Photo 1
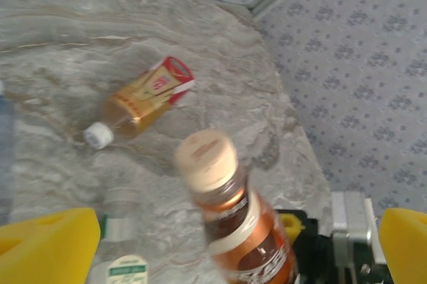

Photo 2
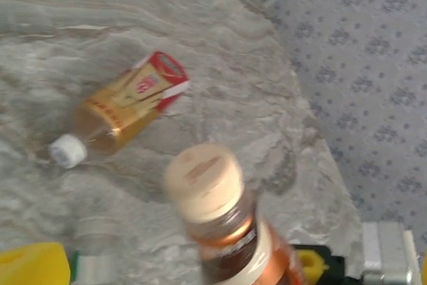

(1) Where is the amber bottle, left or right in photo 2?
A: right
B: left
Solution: B
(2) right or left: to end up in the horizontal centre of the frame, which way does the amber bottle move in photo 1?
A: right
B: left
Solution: A
